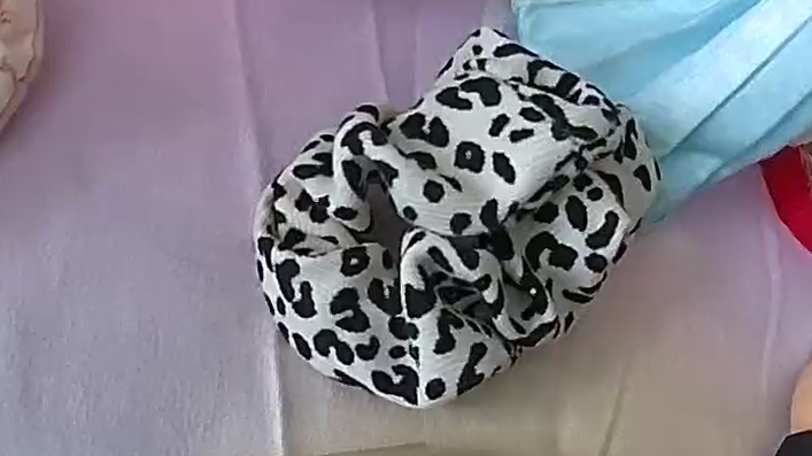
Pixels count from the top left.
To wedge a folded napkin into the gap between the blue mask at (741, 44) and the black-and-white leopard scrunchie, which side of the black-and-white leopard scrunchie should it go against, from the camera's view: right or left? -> right
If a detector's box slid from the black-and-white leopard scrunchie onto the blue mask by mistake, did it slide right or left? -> right
